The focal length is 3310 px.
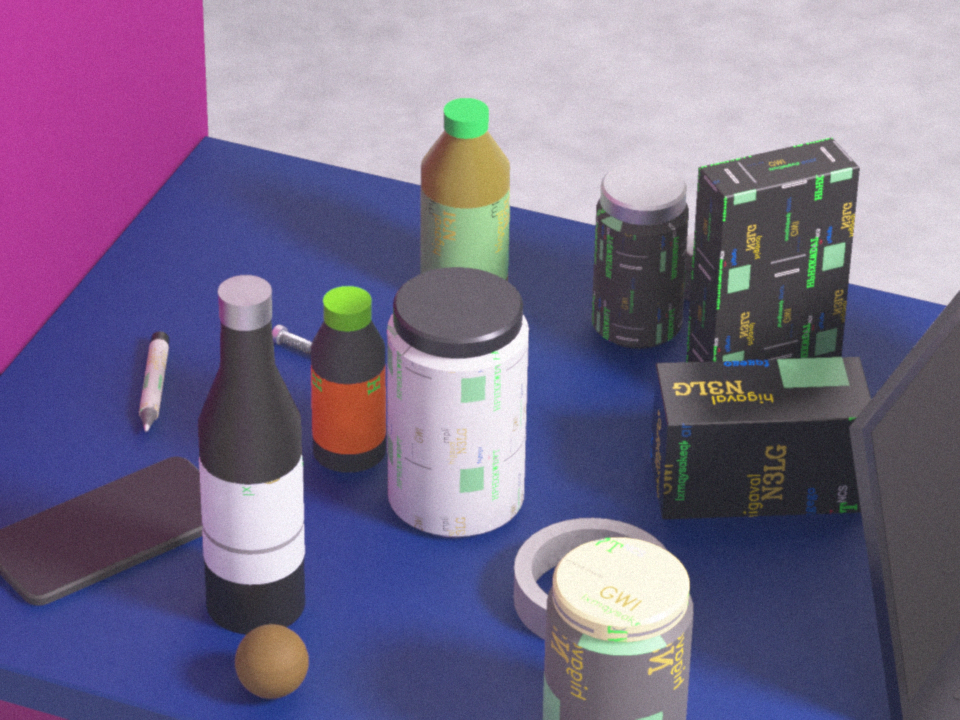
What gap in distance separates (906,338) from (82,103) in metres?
0.575

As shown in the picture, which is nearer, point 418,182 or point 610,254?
point 610,254

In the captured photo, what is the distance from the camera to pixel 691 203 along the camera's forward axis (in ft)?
11.747

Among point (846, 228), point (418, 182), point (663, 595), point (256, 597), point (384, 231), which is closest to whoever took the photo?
point (663, 595)

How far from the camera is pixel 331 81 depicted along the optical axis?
377.1cm

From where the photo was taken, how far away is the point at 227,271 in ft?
7.492

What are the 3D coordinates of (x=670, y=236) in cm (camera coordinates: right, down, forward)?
(12.4, -8.1, 216.3)

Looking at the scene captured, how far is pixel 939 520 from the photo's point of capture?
1914mm

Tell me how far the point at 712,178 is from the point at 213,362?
36.5cm

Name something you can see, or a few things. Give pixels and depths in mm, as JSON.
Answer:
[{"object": "box", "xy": [756, 437], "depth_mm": 2038}, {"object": "jar", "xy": [456, 401], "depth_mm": 1986}]

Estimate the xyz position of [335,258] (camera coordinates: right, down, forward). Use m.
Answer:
(-0.100, -0.070, 2.298)

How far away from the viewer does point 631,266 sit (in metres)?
2.171

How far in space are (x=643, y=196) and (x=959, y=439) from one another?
12.88 inches

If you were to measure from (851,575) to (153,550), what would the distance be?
42.8 centimetres

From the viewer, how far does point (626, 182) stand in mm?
2170

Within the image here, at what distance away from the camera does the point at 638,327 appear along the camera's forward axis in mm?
2200

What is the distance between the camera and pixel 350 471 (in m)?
2.106

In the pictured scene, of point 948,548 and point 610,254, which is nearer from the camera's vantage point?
point 948,548
